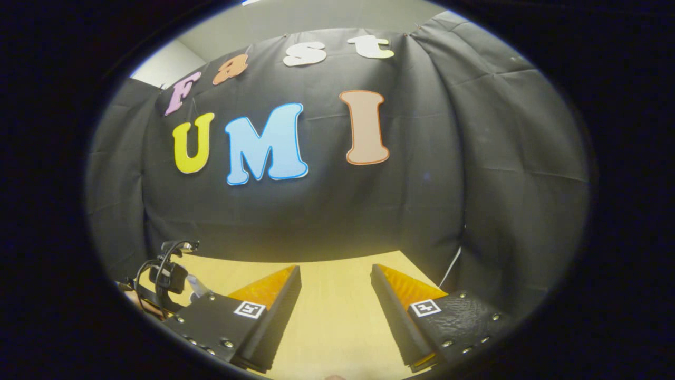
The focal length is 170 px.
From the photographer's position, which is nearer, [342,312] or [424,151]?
[342,312]

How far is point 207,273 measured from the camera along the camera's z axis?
41.0cm

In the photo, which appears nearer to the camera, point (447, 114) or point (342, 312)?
point (342, 312)

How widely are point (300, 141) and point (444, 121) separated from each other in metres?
0.543

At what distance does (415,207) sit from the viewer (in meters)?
0.565

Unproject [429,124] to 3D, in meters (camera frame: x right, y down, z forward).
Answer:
(0.339, -0.297, 0.513)

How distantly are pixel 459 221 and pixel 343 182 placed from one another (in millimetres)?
460

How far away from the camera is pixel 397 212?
58.9cm

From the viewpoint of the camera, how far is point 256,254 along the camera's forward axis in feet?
2.037

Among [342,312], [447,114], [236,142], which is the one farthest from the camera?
[236,142]

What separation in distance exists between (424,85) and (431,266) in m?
0.843

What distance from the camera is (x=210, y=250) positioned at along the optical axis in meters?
0.614

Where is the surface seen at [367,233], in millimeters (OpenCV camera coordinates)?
(107, 158, 601)

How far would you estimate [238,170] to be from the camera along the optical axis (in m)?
0.584

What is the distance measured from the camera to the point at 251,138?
1.835ft

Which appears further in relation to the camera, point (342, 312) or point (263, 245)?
point (263, 245)

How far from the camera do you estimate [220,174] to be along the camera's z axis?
58.9 cm

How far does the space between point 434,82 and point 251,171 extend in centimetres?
86.7

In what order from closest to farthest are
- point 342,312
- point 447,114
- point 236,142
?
point 342,312, point 447,114, point 236,142

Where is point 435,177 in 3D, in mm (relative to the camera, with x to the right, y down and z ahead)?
(344, -73, 524)

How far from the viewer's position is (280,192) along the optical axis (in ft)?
1.905

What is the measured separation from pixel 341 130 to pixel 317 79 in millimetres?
284

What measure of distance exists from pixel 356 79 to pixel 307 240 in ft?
2.413
